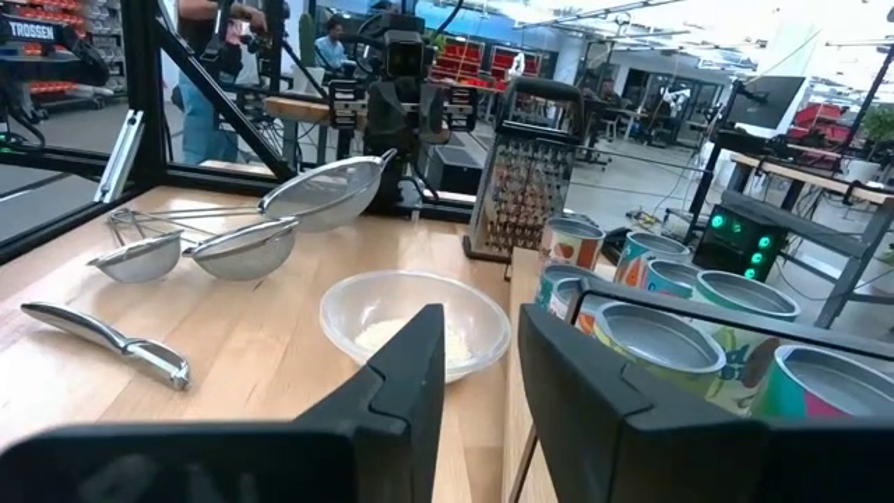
Comparing distances from the fingertips to the can at (812, 396) and to the peeler at (157, 358), the shorter one belongs to the can.
